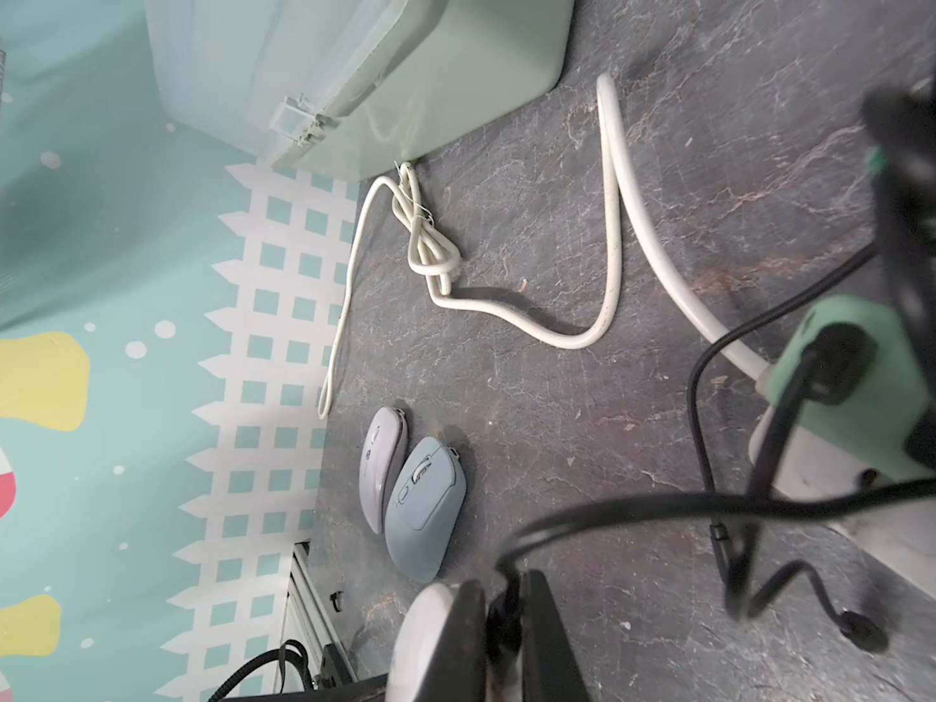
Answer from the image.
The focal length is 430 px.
Suppose the frame were flipped horizontally; would the green charger then be leftward of the light blue mouse located at 430,488?
yes
If the green charger and the white wireless mouse located at 383,451 were towed in a line straight toward the camera, would the green charger be in front?
yes
If columns are counted from the image's left edge, is the white wireless mouse located at 383,451's column number minus the green charger's negative or positive?
negative
